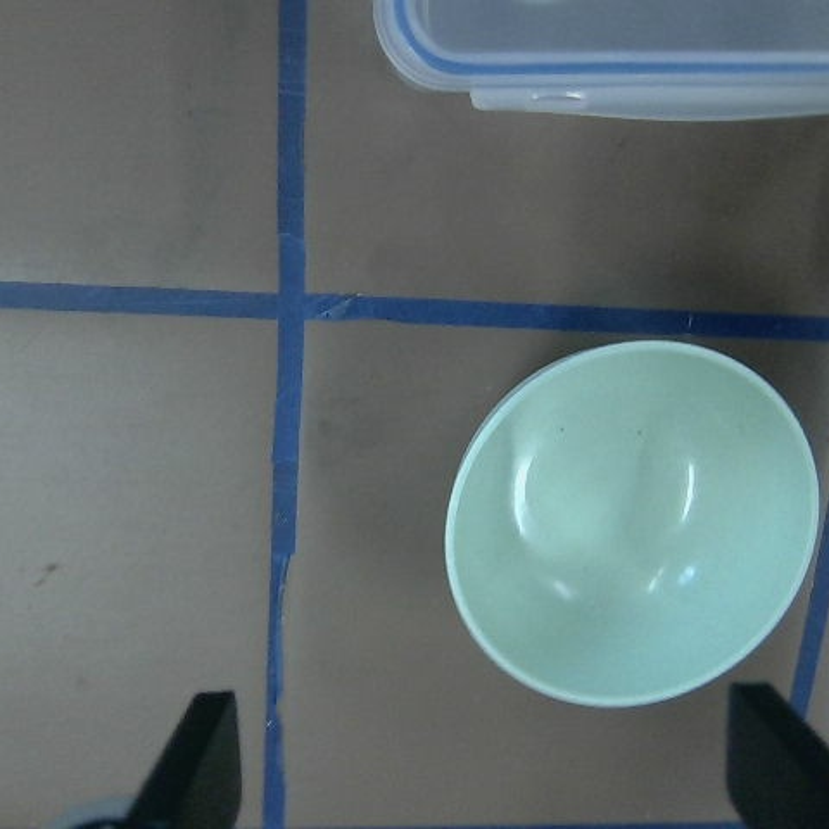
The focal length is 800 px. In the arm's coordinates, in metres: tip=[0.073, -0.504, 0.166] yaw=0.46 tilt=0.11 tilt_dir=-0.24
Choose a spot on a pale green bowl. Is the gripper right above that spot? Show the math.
Pale green bowl: at (631, 525)
Spot straight below the gripper: (413, 480)
Error right in the image ≈ 0.092 m
Error up in the image ≈ -0.023 m
Image right, in the arm's axes = (cos(yaw), sin(yaw)) = (cos(0.46), sin(0.46)) = (0.896, 0.444)
Image up, in the arm's axes = (-sin(yaw), cos(yaw)) = (-0.444, 0.896)
Move = error right · image right + error up · image up = 0.092 · (0.896, 0.444) + (-0.023) · (-0.444, 0.896) = (0.093, 0.020) m
New position = tip + move = (0.073, -0.504) + (0.093, 0.020) = (0.166, -0.484) m
Distance to move = √(0.093² + 0.020²) = 0.095 m
Lined up (within 0.02 m)? 0.095 ≥ 0.02, so no
